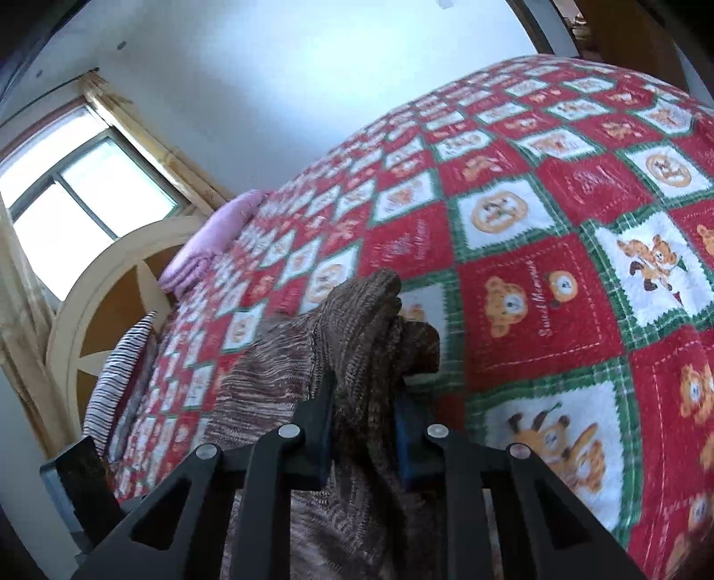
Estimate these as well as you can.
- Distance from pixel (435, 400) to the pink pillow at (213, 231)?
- 1101 millimetres
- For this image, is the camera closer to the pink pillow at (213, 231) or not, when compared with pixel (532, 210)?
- no
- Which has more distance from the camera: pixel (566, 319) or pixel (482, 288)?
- pixel (482, 288)
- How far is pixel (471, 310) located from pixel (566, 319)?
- 61 millimetres
